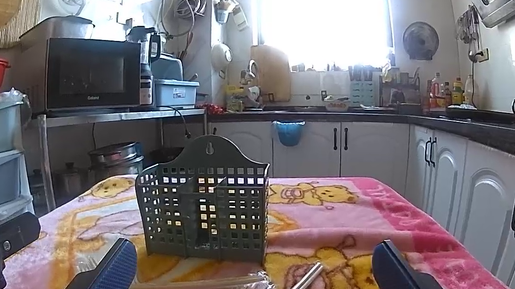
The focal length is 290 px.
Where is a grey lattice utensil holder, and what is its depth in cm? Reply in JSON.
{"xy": [201, 203], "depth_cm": 36.7}
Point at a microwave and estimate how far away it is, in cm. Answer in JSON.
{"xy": [65, 75], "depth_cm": 82.2}
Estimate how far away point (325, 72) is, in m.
2.156
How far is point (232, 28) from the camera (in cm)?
228.3
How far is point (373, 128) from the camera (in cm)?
157.1
